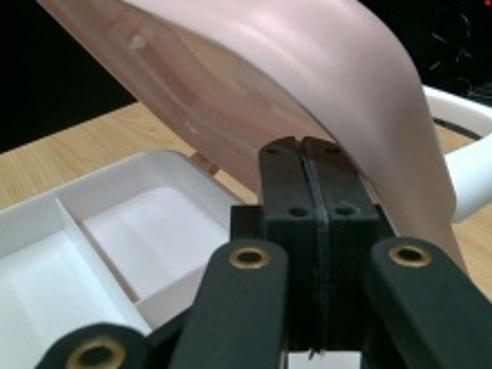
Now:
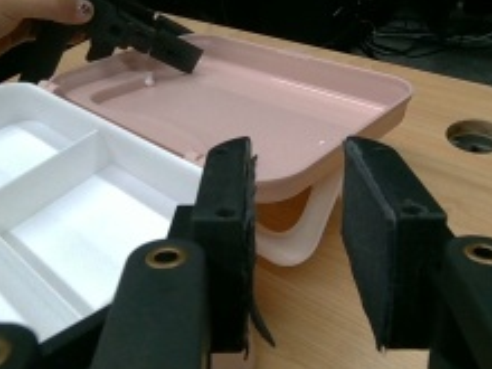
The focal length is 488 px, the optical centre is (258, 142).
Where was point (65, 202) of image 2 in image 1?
hidden
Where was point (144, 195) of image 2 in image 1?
hidden
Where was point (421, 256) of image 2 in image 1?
on the gripper
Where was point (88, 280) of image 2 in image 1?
out of view
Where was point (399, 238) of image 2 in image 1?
on the gripper
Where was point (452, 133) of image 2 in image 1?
out of view
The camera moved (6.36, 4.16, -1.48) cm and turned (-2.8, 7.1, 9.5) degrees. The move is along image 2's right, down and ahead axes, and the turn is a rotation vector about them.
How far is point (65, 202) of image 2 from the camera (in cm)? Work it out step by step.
Match in image 1: hidden, so can't triangulate
Estimated depth: about 25.4 cm
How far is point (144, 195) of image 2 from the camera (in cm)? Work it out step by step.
Match in image 1: hidden, so can't triangulate
Estimated depth: about 25.2 cm
